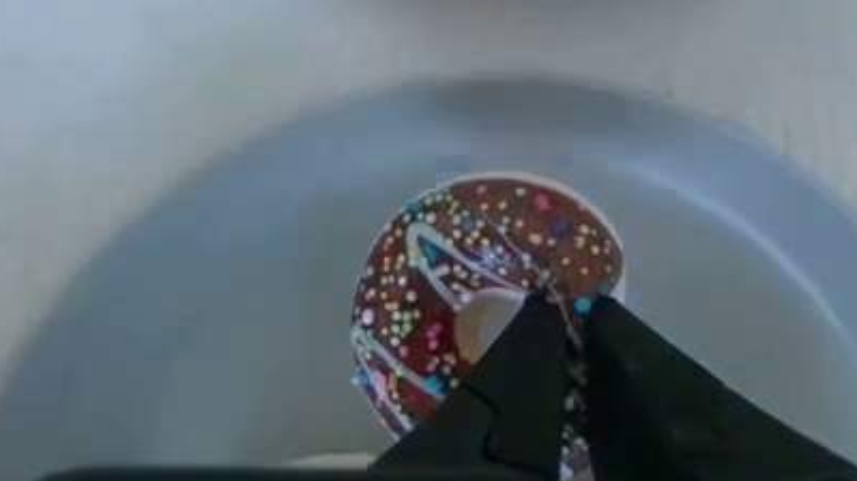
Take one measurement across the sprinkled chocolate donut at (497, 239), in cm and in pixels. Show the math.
True span ≈ 5.0 cm
Edge pixels: (354, 351), (587, 205)
Apparent span = √((587 − 354)² + (351 − 205)²) = 275 px
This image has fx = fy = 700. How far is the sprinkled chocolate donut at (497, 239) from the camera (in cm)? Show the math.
Distance = focal length × true span ÷ apparent span = 700 × 5.0 ÷ 275 = 12.7 cm
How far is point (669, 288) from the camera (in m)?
0.15
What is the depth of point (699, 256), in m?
0.15
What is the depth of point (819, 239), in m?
0.14
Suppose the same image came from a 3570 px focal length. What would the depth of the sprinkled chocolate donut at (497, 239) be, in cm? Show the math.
Distance = focal length × true span ÷ apparent span = 3570 × 5.0 ÷ 275 = 64.9 cm
